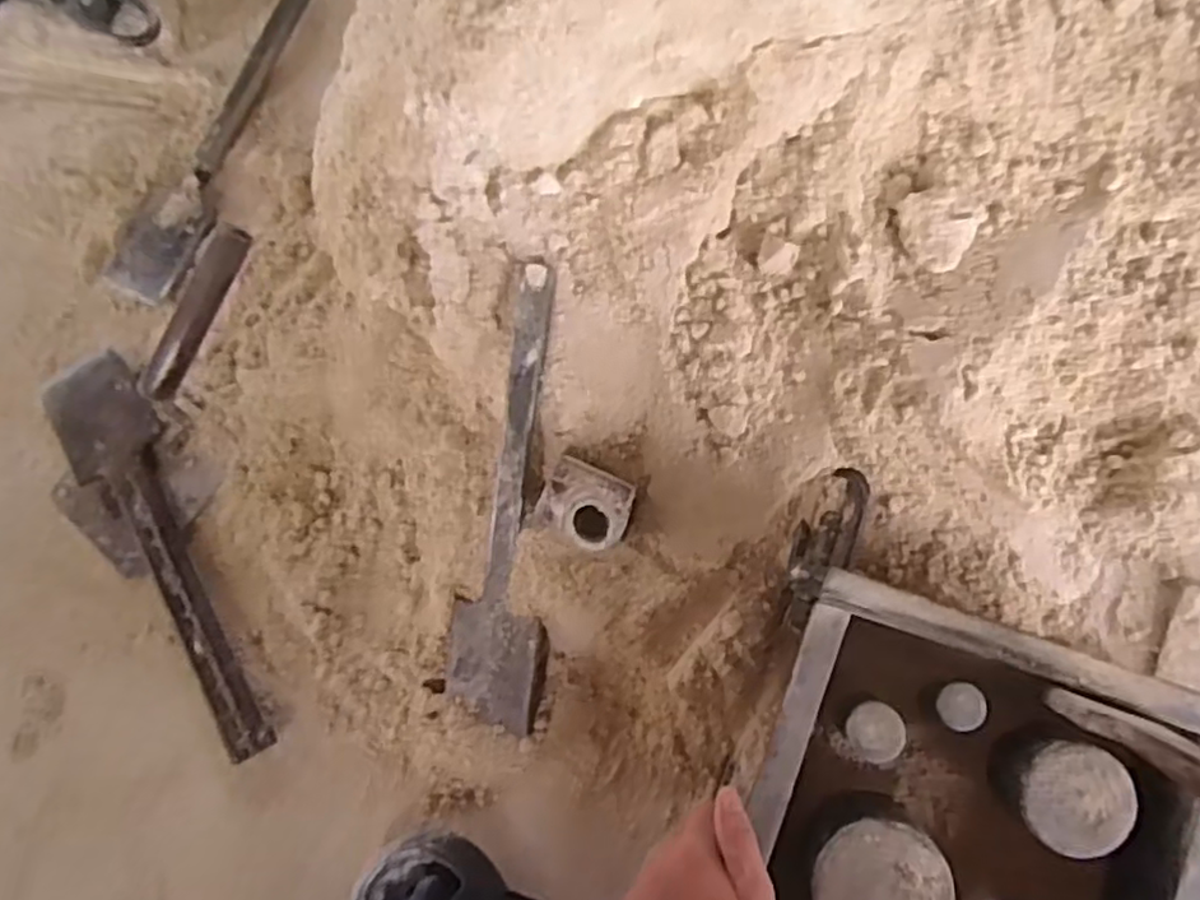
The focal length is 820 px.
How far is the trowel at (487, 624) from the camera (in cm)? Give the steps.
Endpoints: (534, 262), (489, 726)
True size: about 31.6 cm
Size in pixels = sqrt((534 - 489)^2 + (726 - 262)^2) = 466 px
Depth = focal length * true size / size in pixels = 820 * 31.6 / 466 = 55.6 cm
